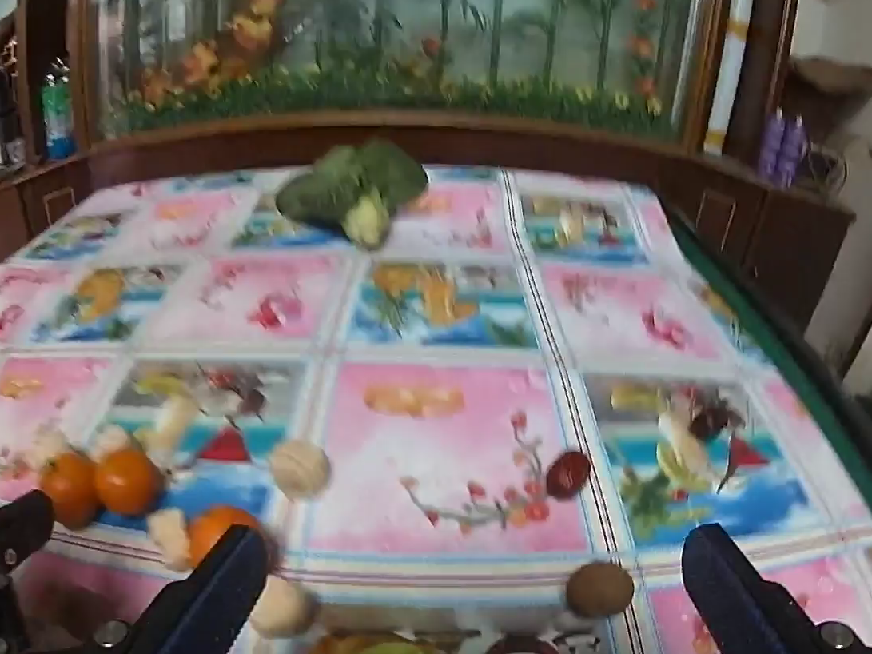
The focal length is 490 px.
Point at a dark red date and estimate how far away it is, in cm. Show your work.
Location: (567, 476)
Edge pixels: (552, 498), (582, 452)
Size in pixels = √((582 - 552)² + (498 - 452)²) = 55 px
Actual size ≈ 2.6 cm
Depth = focal length × actual size / size in pixels = 490 × 2.6 / 55 = 23.2 cm
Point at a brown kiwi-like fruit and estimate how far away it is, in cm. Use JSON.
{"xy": [599, 588], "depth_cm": 16.9}
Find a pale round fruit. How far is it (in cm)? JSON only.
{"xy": [298, 469], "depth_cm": 20.1}
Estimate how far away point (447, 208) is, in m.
0.482
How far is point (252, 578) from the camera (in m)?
0.094
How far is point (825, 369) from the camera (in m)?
0.321
